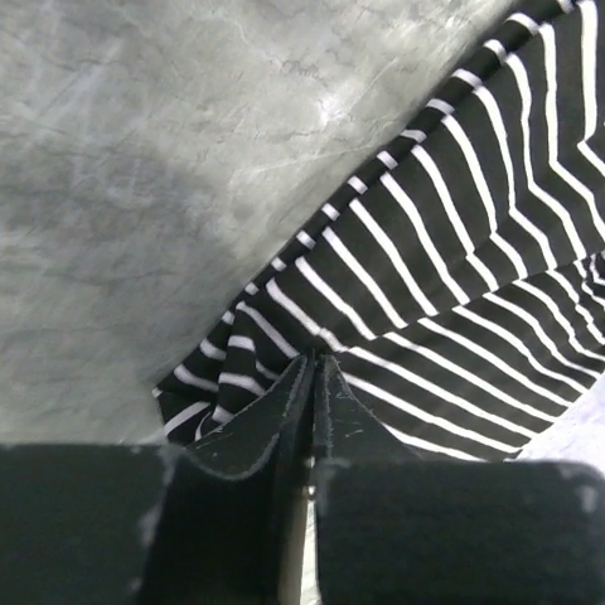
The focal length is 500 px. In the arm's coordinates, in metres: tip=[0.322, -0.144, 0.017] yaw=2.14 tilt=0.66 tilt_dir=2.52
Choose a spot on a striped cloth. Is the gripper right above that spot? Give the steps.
Striped cloth: at (455, 274)
Going straight down, the gripper lands at: (301, 349)
Gap right in the picture ≈ 0.049 m
Gap up in the picture ≈ 0.017 m
Picture right, in the arm's axes = (cos(yaw), sin(yaw)) = (cos(2.14), sin(2.14)) = (-0.539, 0.842)
Picture up, in the arm's axes = (-sin(yaw), cos(yaw)) = (-0.842, -0.539)
Move = gap right · picture right + gap up · picture up = 0.049 · (-0.539, 0.842) + 0.017 · (-0.842, -0.539) = (-0.041, 0.032) m
Target = tip + move = (0.322, -0.144) + (-0.041, 0.032) = (0.281, -0.112) m
Length of the move = √((-0.041)² + 0.032²) = 0.052 m
Lined up (within 0.02 m)? 0.052 ≥ 0.02, so no
